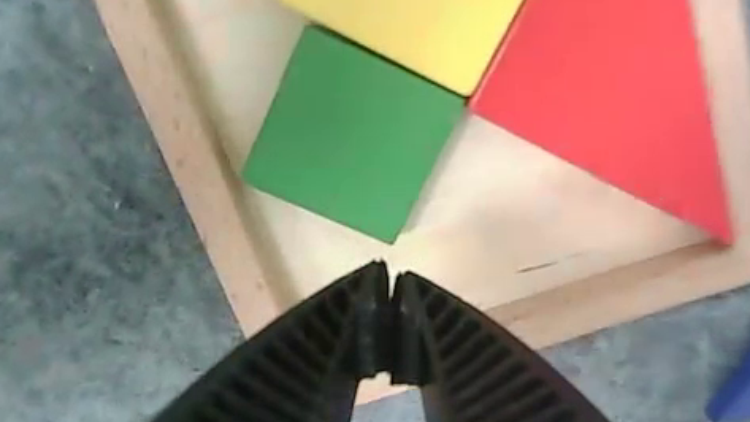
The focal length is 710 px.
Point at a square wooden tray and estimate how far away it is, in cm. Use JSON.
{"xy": [563, 257], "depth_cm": 16.7}
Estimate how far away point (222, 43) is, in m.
0.147
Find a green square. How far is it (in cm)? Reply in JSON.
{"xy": [352, 138], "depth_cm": 14.8}
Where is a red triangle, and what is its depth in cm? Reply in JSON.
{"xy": [595, 78], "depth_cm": 14.9}
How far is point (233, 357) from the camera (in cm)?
10.0
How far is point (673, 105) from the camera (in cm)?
15.2
